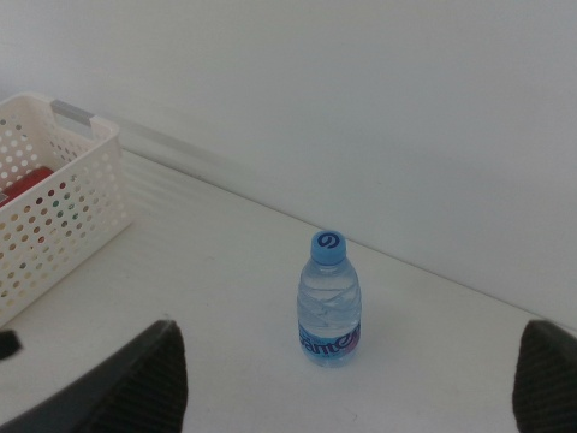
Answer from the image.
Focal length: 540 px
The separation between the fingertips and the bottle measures 38.8 centimeters.
